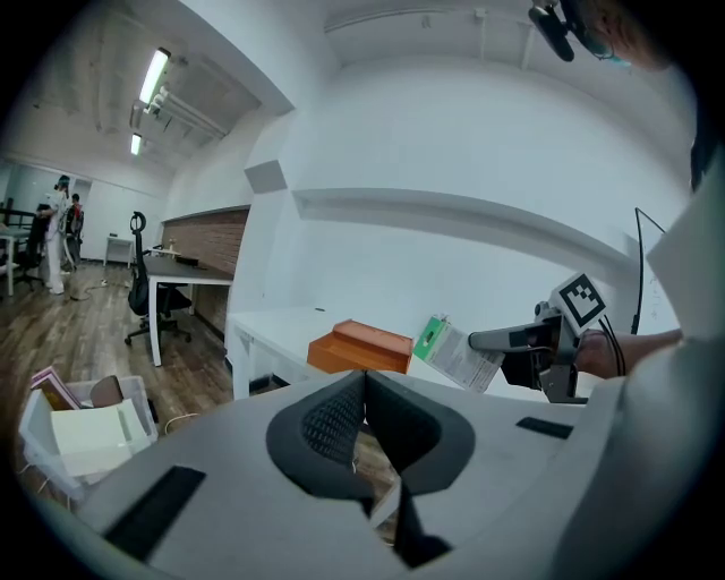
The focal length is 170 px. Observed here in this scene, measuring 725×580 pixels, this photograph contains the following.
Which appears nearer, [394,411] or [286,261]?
[394,411]

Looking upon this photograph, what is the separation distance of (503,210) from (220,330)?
232.1 cm

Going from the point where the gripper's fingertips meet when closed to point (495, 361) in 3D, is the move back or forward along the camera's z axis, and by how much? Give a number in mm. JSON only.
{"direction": "forward", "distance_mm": 81}

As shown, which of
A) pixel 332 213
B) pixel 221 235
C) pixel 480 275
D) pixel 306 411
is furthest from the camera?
pixel 221 235

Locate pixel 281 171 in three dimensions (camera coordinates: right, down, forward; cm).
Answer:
(-46.2, -69.2, 81.5)

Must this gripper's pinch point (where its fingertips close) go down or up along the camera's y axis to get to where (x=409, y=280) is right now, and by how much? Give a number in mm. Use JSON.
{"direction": "up", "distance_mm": 104}

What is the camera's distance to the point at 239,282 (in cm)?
99.8

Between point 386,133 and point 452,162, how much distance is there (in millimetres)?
399

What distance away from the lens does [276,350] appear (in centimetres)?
44.8

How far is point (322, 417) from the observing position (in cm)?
6.5

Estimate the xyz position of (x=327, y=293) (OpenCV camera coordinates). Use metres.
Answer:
(-0.185, 0.016, 0.929)

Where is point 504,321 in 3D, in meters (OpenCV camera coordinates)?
(0.642, 0.135, 0.630)

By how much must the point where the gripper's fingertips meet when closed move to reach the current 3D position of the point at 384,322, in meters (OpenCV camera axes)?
(0.104, 0.099, 0.710)

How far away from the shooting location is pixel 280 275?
3.192ft

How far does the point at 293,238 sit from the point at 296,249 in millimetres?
75

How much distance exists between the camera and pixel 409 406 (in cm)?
6.9

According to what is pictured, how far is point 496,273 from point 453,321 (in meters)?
0.293

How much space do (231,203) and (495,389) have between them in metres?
2.177

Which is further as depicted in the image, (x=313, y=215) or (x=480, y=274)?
(x=313, y=215)

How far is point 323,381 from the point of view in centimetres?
9.2

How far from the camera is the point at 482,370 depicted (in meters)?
0.198

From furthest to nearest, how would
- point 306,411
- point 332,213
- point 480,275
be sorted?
point 332,213 → point 480,275 → point 306,411

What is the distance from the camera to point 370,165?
749 mm

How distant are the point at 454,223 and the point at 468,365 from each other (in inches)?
27.91

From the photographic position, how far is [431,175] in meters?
0.652

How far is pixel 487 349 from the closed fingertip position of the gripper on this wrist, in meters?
0.181

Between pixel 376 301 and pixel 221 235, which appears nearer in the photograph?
pixel 376 301
